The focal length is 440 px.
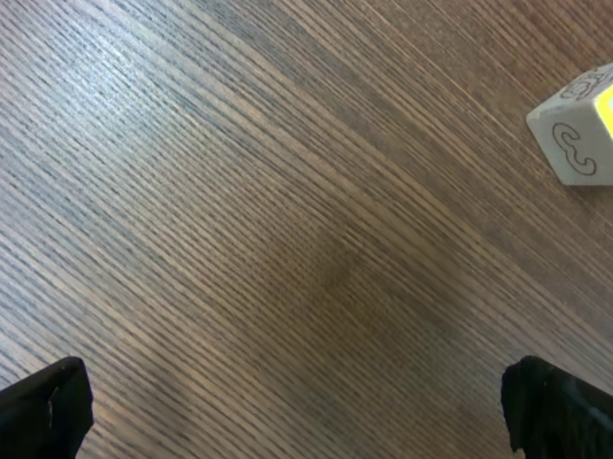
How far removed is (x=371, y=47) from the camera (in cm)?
14.4

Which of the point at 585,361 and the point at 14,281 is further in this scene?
the point at 585,361

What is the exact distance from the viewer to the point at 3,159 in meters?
0.131

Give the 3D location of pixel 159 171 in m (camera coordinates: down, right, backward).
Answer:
(-0.018, -0.047, -0.138)

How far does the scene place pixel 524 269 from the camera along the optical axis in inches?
6.24

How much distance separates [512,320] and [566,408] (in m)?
0.087

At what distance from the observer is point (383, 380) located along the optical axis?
15.4 centimetres

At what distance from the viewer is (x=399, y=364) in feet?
0.507

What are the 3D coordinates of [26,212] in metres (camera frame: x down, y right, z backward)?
(-0.005, -0.086, -0.133)

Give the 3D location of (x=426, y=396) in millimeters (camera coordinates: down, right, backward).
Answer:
(60, 43, -157)

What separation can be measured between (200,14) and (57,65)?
46mm

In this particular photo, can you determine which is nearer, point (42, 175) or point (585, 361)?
point (42, 175)

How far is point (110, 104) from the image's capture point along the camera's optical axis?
0.440ft

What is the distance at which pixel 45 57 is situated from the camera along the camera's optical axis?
0.130 meters

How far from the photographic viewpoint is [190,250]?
141 millimetres

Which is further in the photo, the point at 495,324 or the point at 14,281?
the point at 495,324

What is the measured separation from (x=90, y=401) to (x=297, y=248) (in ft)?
0.243

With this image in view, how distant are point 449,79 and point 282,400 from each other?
124 mm

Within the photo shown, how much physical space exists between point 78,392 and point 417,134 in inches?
4.83

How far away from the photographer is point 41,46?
0.130 metres

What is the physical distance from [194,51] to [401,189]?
3.18 inches
